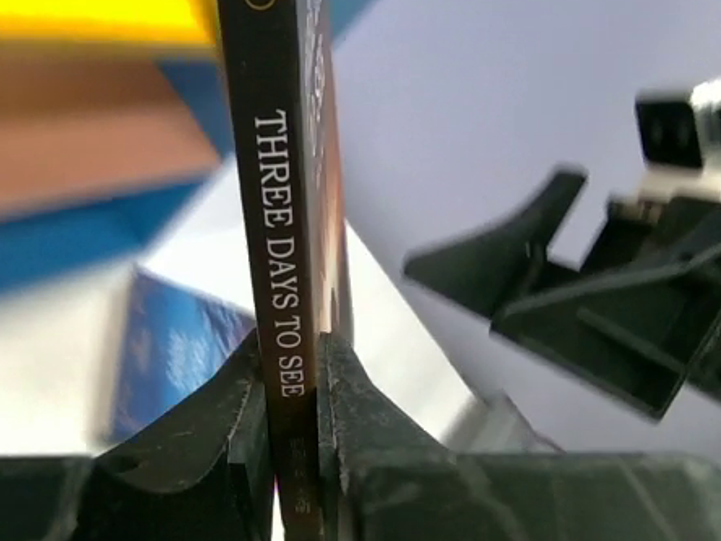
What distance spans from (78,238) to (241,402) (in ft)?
1.602

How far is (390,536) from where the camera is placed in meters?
0.031

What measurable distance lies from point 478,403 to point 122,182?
583 millimetres

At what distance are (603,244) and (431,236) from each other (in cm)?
51.2

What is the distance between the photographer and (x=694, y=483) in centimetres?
3.5

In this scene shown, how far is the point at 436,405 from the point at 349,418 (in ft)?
2.332

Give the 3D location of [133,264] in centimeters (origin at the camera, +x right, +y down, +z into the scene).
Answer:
(-20.7, -0.6, 56.9)

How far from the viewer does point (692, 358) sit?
26.3 centimetres

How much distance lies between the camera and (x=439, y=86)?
79.4 centimetres

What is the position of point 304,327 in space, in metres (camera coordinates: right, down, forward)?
(-0.009, 0.009, 0.105)

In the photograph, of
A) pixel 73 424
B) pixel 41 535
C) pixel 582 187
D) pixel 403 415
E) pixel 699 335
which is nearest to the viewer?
pixel 41 535

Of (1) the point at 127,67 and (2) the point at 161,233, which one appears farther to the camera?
(2) the point at 161,233

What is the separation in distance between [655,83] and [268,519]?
0.711 m

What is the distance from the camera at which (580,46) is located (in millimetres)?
707

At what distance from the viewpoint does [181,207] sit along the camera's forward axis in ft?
1.795

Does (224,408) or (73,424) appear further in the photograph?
(73,424)

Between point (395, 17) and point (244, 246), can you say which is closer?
point (244, 246)

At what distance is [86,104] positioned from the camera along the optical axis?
43.2cm

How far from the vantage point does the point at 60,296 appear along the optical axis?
19.66 inches

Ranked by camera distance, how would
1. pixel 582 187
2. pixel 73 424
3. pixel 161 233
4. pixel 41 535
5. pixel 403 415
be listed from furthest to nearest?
pixel 161 233 > pixel 73 424 > pixel 582 187 > pixel 403 415 > pixel 41 535

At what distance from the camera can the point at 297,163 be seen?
0.091 metres

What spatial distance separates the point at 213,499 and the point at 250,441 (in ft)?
0.095

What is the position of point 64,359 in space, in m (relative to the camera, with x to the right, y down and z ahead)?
(-0.226, 0.068, 0.471)
